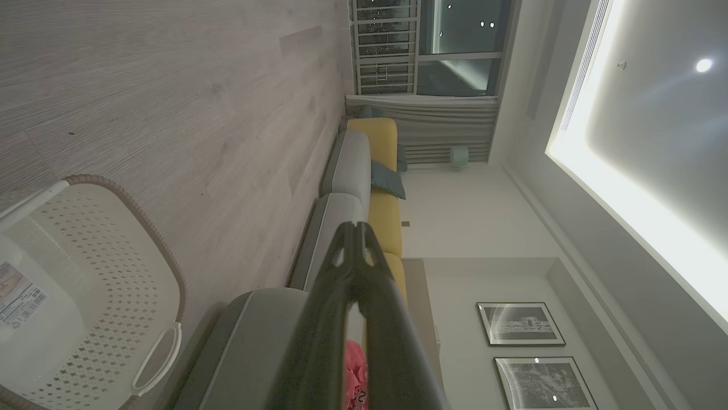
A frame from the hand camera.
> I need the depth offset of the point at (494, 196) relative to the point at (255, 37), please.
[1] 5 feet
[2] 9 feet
[2] 9 feet
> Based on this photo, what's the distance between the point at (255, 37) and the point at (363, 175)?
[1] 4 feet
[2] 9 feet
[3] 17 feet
[1] 4 feet
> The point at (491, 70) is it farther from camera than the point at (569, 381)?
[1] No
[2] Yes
[2] Yes
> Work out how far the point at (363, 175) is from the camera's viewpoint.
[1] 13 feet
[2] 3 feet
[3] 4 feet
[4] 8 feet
[4] 8 feet
